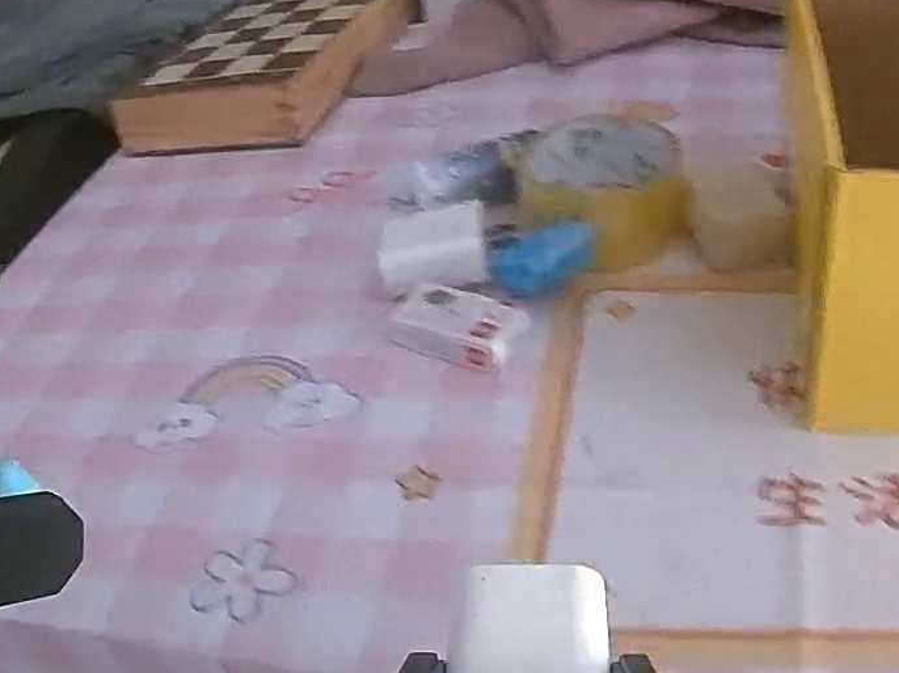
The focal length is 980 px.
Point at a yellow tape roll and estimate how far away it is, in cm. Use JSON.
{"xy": [616, 174], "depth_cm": 48.0}
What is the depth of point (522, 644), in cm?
14.3
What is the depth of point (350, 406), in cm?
42.4
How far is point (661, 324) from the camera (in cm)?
44.0
